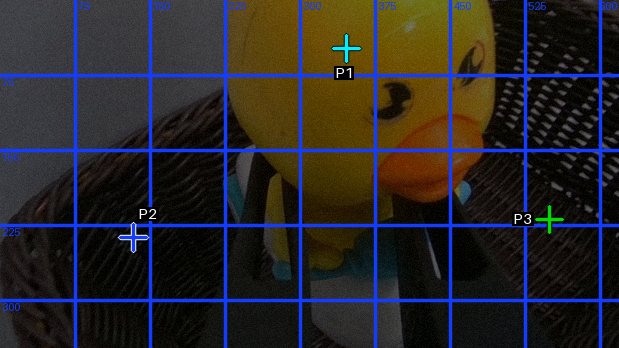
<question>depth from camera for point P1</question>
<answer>Estimated at 87 millimeters.</answer>
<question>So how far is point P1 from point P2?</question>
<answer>About 155 millimeters.</answer>
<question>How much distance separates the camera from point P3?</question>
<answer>Looks like 277 millimeters.</answer>
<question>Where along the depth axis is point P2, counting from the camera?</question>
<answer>It's about 206 millimeters away.</answer>
